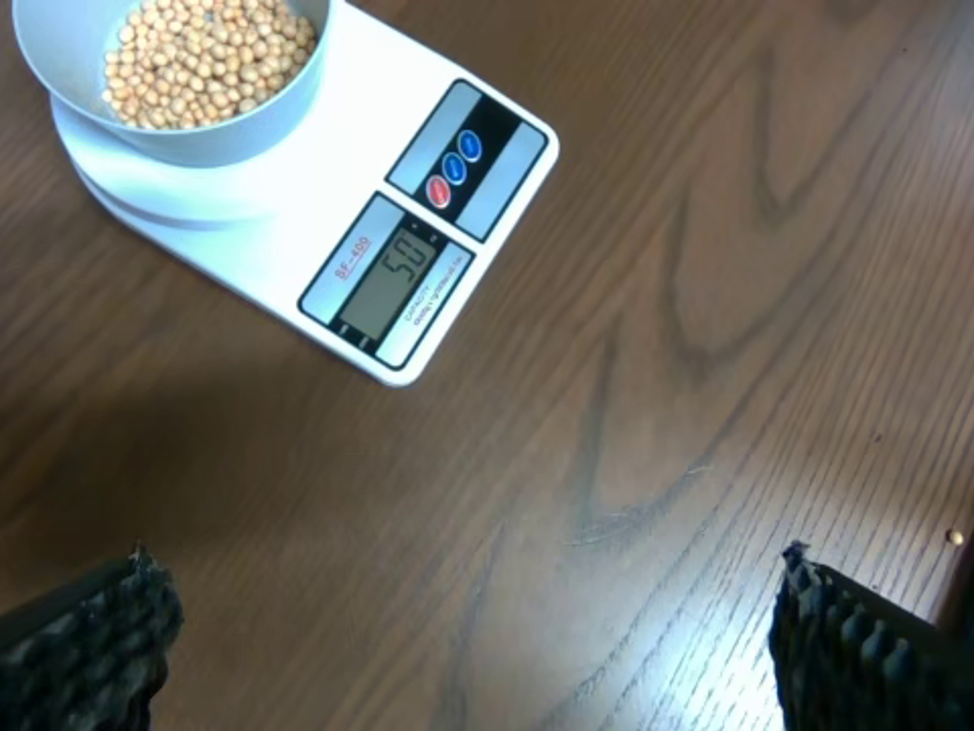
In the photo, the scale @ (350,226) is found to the left of the gripper.
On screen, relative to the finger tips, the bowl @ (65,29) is higher.
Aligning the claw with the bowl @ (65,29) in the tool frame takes 0.17 m left and 0.08 m up.
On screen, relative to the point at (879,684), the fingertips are higher.
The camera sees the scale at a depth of 0.30 m.
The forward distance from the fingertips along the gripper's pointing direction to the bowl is 0.22 m.
